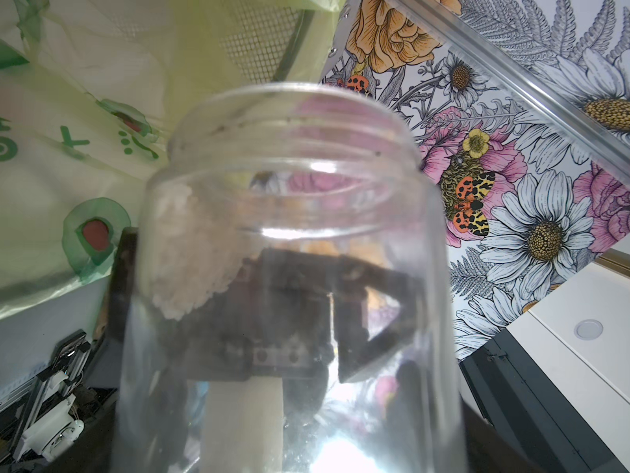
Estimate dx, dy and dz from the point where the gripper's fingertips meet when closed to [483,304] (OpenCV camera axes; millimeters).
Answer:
(497, 138, 735)

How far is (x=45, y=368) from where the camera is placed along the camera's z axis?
71.5cm

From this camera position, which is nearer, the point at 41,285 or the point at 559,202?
the point at 41,285

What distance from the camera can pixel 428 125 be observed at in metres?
0.708

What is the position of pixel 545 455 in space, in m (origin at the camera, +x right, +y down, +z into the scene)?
(1.853, 1.663, 2.383)

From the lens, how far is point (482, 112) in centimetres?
68.5

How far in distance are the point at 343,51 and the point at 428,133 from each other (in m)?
0.298

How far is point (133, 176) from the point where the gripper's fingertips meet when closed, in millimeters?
132

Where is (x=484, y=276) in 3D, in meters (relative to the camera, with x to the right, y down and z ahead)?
(0.476, 0.106, 0.802)

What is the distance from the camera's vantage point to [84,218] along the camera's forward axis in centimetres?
11.8

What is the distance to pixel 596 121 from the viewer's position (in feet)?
2.061

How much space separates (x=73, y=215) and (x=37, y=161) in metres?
0.027

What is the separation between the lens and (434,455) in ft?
0.257

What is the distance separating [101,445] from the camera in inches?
2.56

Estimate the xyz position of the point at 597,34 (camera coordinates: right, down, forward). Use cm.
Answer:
(44.1, -29.6, 45.0)

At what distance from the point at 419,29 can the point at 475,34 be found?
0.401 feet

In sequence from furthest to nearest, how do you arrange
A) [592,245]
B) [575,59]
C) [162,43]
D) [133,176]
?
1. [592,245]
2. [575,59]
3. [162,43]
4. [133,176]

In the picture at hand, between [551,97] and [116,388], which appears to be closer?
[116,388]

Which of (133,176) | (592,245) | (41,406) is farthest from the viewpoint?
(41,406)

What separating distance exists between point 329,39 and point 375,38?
2.093ft

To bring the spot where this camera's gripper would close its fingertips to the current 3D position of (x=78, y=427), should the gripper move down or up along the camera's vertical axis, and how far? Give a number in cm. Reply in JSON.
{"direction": "down", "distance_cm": 67.2}

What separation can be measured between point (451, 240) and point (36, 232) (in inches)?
33.02

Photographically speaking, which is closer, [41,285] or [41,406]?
[41,285]

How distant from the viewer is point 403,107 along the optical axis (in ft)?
2.316

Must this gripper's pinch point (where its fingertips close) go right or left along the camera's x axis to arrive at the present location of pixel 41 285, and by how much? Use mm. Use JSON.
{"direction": "left", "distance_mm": 103}

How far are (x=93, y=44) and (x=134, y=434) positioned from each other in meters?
0.213

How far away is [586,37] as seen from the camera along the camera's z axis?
465mm
